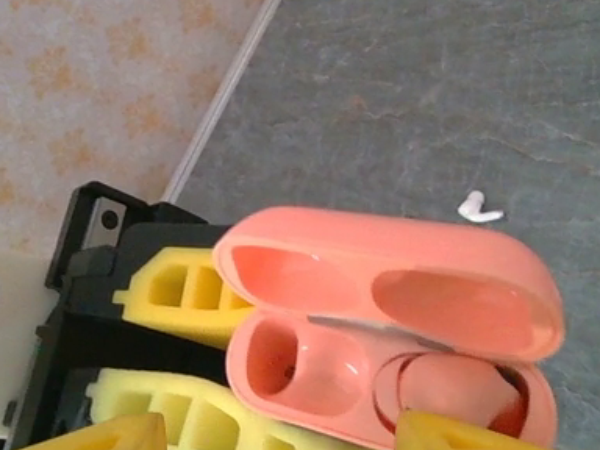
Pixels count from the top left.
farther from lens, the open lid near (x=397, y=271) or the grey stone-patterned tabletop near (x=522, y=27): the grey stone-patterned tabletop
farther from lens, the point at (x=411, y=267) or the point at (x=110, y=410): the point at (x=110, y=410)
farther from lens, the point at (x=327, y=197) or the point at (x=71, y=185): the point at (x=71, y=185)
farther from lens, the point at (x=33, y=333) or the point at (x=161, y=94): the point at (x=161, y=94)
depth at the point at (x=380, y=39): 57.3 centimetres
